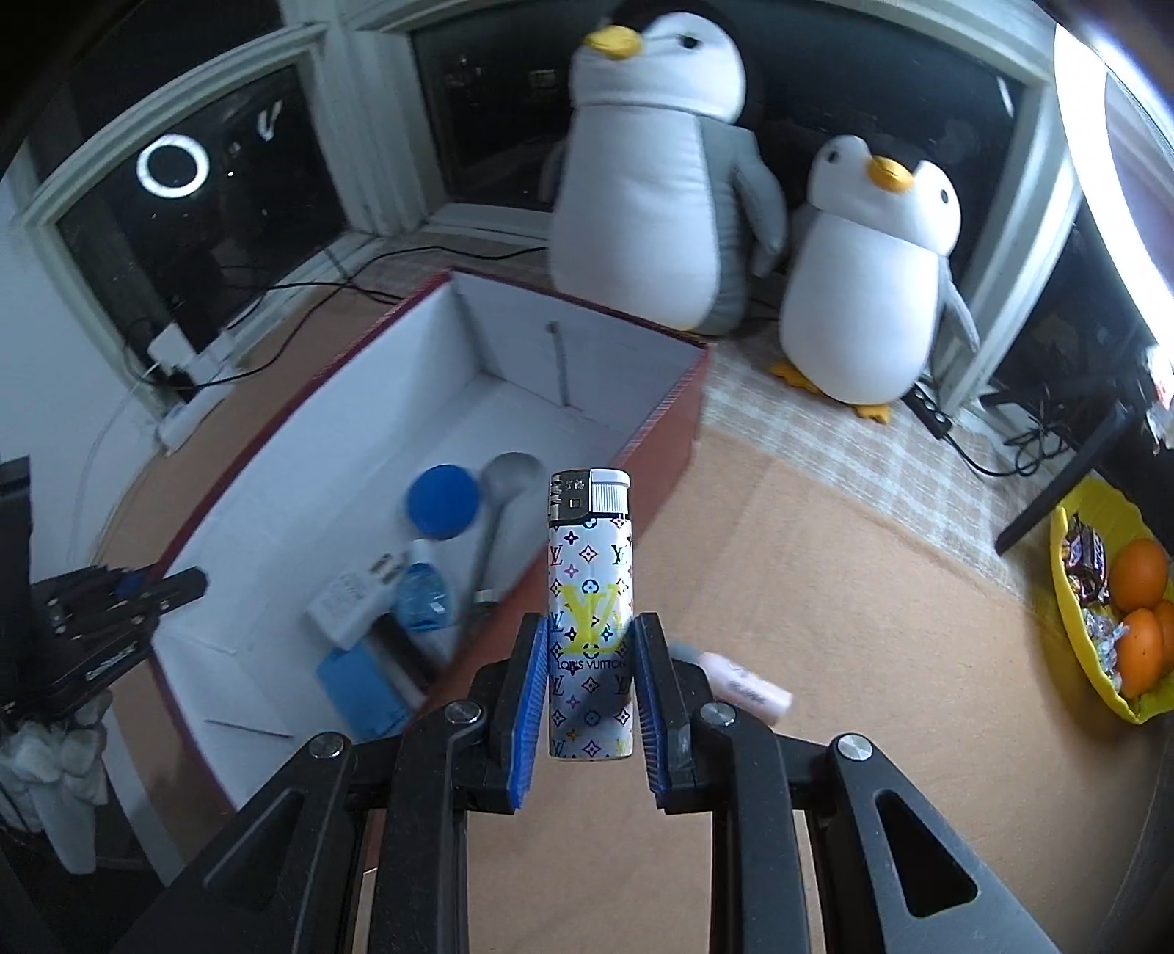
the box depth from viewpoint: 0.341 m.
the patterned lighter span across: 0.021 m.
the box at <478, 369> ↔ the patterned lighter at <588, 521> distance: 0.264 m.
